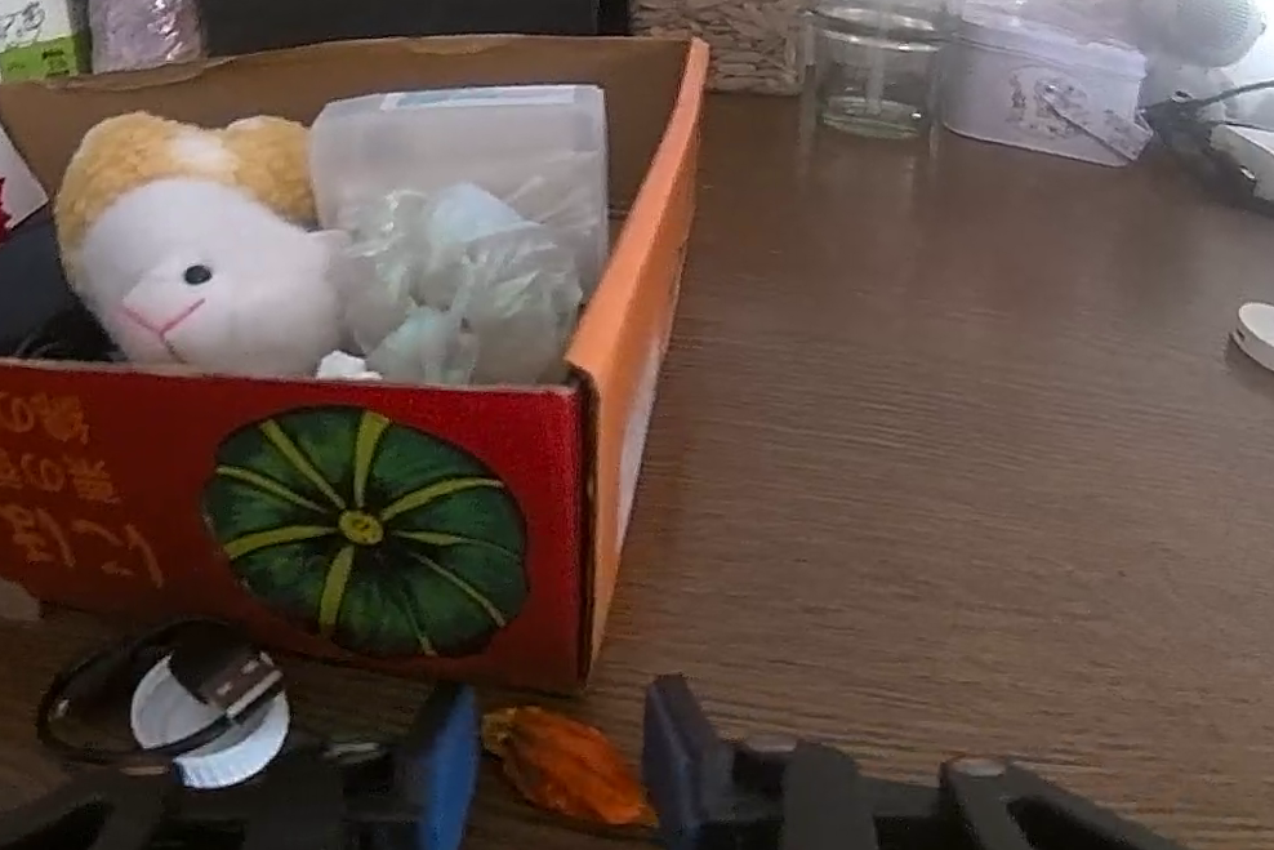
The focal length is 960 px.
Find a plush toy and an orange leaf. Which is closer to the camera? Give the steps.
Plush toy: at (188, 245), depth: about 22.3 cm
Orange leaf: at (561, 764), depth: about 16.0 cm
Comparison: 16.0 < 22.3
Answer: orange leaf
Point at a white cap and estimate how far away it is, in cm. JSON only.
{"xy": [1270, 333], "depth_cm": 27.4}
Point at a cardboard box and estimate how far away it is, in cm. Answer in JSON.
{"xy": [124, 490], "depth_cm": 16.6}
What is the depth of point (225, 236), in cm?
22.7
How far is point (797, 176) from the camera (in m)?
0.397
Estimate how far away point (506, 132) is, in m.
0.255
